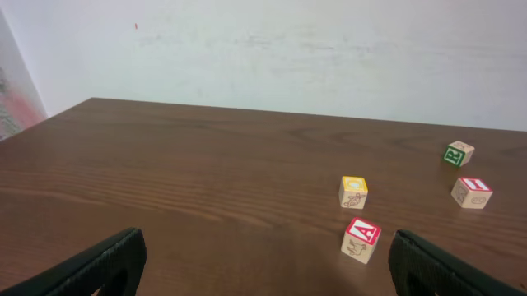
Input: Lateral offset direction of the block at (363, 231) relative to the TCP: left or right?
Output: Confirmed: right.
Input: if the hand moves 6.8 centimetres straight ahead, does it still fall short of the block at (363, 231)
Reply YES or NO.
Output: YES.
